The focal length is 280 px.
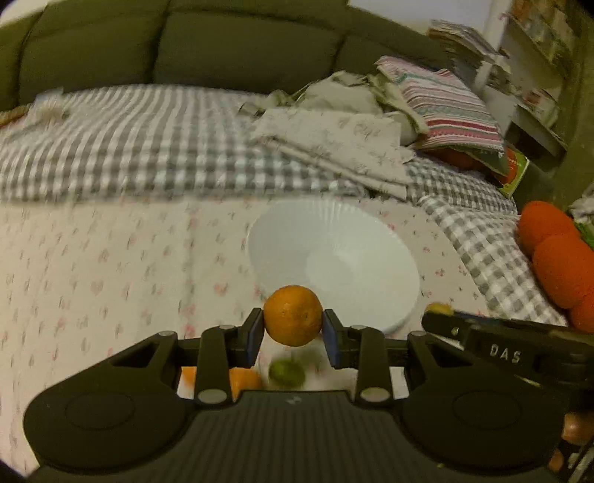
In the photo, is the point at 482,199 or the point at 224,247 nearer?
the point at 224,247

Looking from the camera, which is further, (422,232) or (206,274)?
(422,232)

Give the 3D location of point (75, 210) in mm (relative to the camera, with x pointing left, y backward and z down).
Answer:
(333, -323, -59)

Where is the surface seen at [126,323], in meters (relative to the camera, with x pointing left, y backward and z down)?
(0.170, -0.239, 0.075)

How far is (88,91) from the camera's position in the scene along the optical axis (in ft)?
1.873

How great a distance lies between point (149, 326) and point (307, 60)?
845 mm

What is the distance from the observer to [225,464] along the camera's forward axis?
0.039 metres

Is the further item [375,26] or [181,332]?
[375,26]

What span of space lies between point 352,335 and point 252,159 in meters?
0.377

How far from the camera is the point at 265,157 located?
436 millimetres

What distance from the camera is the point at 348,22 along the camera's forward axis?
0.699 metres

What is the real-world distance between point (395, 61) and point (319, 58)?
0.244m

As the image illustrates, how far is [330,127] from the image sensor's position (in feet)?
1.840

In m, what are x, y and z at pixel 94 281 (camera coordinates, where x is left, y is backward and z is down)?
(0.230, -0.260, 0.037)

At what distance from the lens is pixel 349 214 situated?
1.280 ft

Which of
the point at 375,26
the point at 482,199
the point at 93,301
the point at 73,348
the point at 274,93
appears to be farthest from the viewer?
the point at 375,26

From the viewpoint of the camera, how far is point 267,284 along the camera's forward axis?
10.78 inches

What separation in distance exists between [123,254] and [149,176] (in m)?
0.133

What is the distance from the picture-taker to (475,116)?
21.96 inches

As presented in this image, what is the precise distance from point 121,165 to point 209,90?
0.489 m

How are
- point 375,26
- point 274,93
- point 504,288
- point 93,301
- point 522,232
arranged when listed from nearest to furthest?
point 93,301 → point 504,288 → point 522,232 → point 274,93 → point 375,26

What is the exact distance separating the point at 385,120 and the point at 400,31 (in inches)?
24.42

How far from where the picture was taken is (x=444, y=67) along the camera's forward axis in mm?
839
